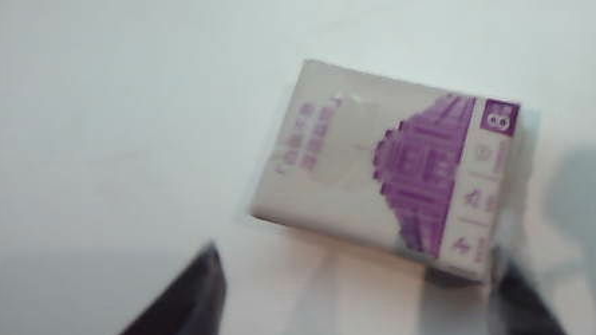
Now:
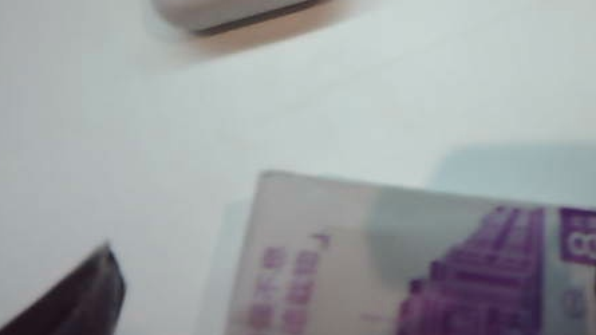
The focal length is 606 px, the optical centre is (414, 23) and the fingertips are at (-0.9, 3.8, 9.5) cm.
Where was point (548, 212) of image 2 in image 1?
[479, 100]
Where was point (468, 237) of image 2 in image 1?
[425, 109]
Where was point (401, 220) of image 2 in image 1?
[386, 95]
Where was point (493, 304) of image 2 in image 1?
[433, 148]
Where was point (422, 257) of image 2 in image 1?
[395, 118]
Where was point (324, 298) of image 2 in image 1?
[334, 134]
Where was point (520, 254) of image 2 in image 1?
[455, 122]
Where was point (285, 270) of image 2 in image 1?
[313, 116]
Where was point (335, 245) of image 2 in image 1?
[344, 106]
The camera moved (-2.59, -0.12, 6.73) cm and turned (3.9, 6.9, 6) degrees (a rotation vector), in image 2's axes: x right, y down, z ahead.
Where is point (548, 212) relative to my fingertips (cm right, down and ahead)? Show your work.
Same point in image 1: (479, 100)
Lens distortion: small
Without the rotation = (479, 100) rotated by (-3.9, -6.9, -6) degrees = (416, 138)
Shift in x = 416 - 548 = -132 px
Pixels from centre = 416 - 414 = 2 px
Depth = (focal length × move right - pixels from centre × move ahead) / shift = (606 × (-2.59) - 2 × 6.73) / (-132) = (-1569.54 - 13.46) / (-132) = -1583 / (-132) = 12.0 cm
Right of the camera = (x - centre x) × depth / focal length = (548 - 414) × 12.0 / 606 = 2.7 cm
Down from the camera = (y - centre y) × depth / focal length = (212 - 23) × 12.0 / 606 = 3.7 cm
From the fingertips = (right, down, depth) - fingertips = (2.7, 3.7, 12.0) - (-0.9, 3.8, 9.5) = (3.6, -0.1, 2.5) cm
Would the fingertips close on that exact spot? no
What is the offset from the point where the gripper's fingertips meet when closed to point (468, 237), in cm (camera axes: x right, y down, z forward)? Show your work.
Same point in image 1: (425, 109)
Lens distortion: small
Without the rotation = (425, 109) rotated by (-3.9, -6.9, -6) degrees = (363, 154)
Shift in x = 363 - 468 = -105 px
Pixels from centre = 363 - 414 = -51 px
Depth = (focal length × move right - pixels from centre × move ahead) / shift = (606 × (-2.59) - (-51) × 6.73) / (-105) = (-1569.54 - (-343.23)) / (-105) = -1226.31 / (-105) = 11.7 cm
Right of the camera = (x - centre x) × depth / focal length = (468 - 414) × 11.7 / 606 = 1.0 cm
Down from the camera = (y - centre y) × depth / focal length = (237 - 23) × 11.7 / 606 = 4.1 cm
From the fingertips = (right, down, depth) - fingertips = (1.0, 4.1, 11.7) - (-0.9, 3.8, 9.5) = (1.9, 0.3, 2.2) cm
Would the fingertips close on that exact spot? no
